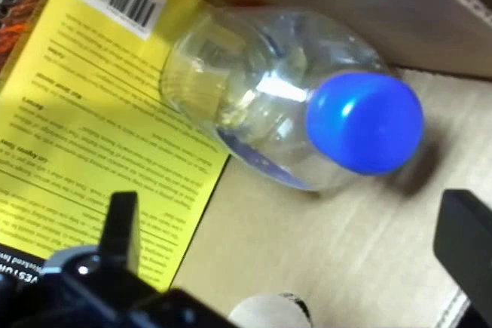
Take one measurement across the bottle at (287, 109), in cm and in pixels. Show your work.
True size ≈ 6.8 cm
Edges: (246, 162), (350, 30)
Size in the image = √((350 - 246)² + (162 - 30)²) = 168 px
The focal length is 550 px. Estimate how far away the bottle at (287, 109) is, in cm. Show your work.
Distance = focal length × true size / size in the image = 550 × 6.8 / 168 = 22.3 cm
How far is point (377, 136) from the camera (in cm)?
18.0
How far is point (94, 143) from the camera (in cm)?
31.6
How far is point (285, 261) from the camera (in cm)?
25.7
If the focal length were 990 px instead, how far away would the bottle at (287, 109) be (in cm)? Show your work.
Distance = focal length × true size / size in the image = 990 × 6.8 / 168 = 40.1 cm
